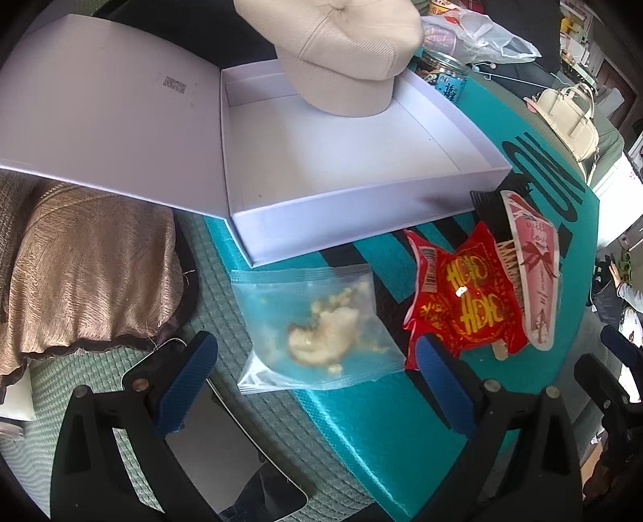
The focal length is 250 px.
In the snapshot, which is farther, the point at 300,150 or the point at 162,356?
the point at 300,150

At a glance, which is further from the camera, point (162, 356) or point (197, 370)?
point (162, 356)

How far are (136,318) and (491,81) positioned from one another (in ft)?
3.125

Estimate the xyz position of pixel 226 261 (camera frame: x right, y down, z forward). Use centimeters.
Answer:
(-6.7, 0.2, 17.4)

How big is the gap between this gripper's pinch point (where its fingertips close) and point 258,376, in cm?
5.0

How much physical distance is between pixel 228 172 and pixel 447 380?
14.9 cm

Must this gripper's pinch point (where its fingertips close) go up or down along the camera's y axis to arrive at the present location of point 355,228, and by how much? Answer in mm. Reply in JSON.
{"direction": "up", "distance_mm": 55}

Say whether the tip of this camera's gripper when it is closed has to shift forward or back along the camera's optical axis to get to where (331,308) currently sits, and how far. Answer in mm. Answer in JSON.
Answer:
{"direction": "forward", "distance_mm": 22}

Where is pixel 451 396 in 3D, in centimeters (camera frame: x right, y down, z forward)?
(4.8, 5.0, 6.9)

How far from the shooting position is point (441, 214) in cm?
19.2

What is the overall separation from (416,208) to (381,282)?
60mm

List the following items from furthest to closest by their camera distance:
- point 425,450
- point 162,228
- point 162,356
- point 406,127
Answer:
point 406,127 → point 162,228 → point 162,356 → point 425,450

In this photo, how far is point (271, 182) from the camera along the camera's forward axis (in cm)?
19.9

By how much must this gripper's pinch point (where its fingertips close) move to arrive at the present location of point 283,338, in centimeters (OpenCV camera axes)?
(-2.0, 1.4, 1.3)

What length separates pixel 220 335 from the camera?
0.494 ft

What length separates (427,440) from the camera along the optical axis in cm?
11.5

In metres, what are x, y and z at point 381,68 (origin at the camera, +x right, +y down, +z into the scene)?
(0.060, -0.177, 0.174)

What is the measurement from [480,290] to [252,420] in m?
0.168

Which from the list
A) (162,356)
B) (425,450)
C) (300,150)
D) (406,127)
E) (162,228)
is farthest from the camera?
(406,127)

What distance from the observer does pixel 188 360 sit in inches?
3.01

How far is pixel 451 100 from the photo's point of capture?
0.274 meters

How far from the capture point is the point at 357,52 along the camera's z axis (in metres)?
0.154

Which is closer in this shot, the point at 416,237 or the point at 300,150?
the point at 416,237

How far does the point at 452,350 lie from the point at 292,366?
0.099 m

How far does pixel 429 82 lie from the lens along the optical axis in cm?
26.5

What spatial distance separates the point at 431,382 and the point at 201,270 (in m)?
0.165

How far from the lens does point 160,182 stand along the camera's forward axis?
89mm
